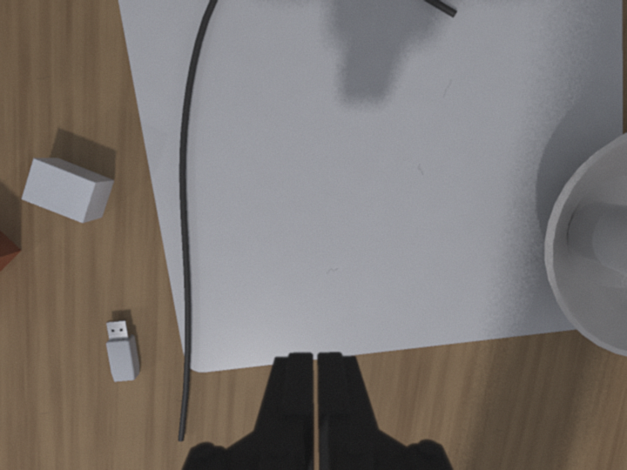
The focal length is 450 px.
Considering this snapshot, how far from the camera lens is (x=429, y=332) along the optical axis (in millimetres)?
284

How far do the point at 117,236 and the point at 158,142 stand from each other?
0.064 metres

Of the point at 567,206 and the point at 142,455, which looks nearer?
the point at 567,206

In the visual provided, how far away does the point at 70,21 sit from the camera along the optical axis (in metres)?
0.253

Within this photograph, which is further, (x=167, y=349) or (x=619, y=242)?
(x=167, y=349)

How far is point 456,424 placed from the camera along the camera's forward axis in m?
0.297

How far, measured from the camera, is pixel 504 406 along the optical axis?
0.295m

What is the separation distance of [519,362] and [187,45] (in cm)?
28.3

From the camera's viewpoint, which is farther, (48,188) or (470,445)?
(470,445)

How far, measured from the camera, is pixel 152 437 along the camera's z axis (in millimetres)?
299

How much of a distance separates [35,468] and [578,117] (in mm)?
415

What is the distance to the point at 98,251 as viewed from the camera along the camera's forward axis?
10.89 inches

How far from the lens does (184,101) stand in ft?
0.841

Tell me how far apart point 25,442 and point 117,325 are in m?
0.112

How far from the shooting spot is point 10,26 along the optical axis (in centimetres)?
25.4

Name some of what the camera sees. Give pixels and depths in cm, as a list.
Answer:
- USB stick [122, 351]: 27.7 cm
- block [67, 189]: 24.6 cm

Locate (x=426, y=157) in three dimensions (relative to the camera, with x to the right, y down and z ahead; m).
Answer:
(0.067, -0.046, 0.265)

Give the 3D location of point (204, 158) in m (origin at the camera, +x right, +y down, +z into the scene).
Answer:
(-0.065, -0.045, 0.265)
